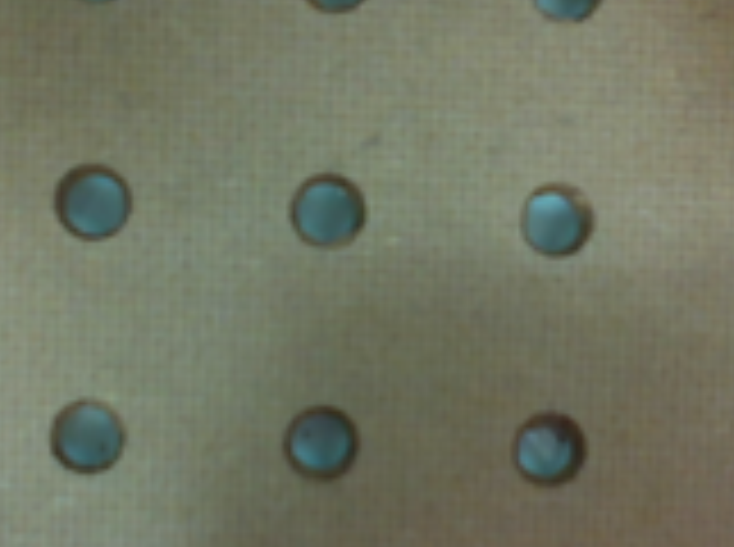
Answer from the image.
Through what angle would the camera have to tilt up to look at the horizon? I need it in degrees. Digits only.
85
